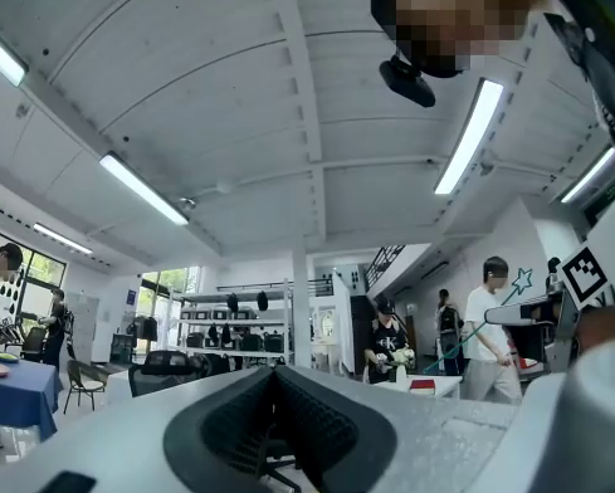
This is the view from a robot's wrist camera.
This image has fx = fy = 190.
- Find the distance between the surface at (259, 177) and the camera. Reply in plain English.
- Close to 2.02 meters.
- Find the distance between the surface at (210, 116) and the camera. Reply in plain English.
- Close to 1.36 meters.
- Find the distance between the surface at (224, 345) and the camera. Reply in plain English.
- Close to 2.32 meters.
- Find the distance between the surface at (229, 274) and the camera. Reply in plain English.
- Close to 5.74 meters.
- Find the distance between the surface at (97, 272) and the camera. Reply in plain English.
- Close to 3.12 meters.
